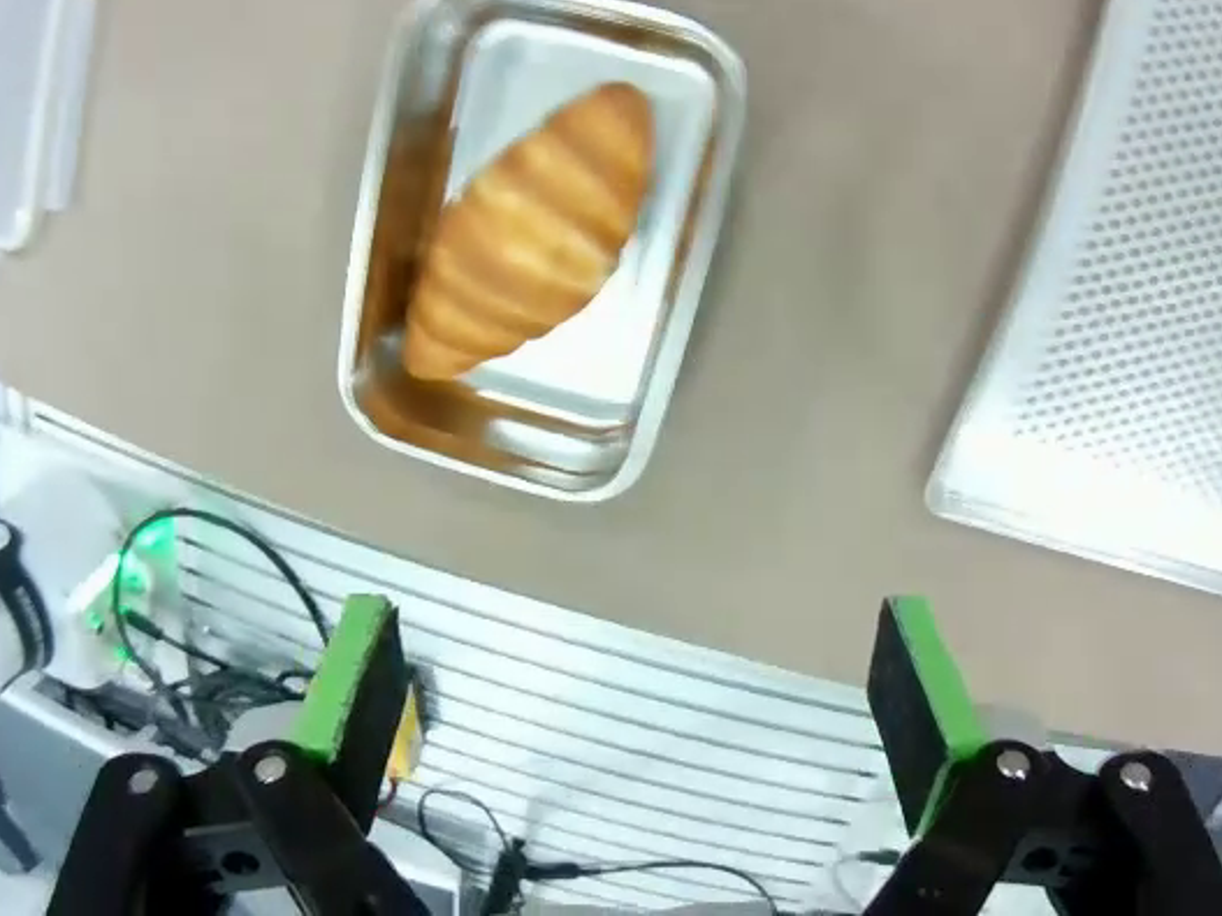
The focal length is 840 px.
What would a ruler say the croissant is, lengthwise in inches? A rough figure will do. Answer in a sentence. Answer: My estimate is 6 in.
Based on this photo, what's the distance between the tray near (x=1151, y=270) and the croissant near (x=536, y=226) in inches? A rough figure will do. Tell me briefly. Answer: Around 10 in, point to point.
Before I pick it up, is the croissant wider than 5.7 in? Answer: Nope.
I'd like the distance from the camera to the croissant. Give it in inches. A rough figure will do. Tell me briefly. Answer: 12 in.
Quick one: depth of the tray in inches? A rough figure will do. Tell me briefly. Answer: Close to 12 in.
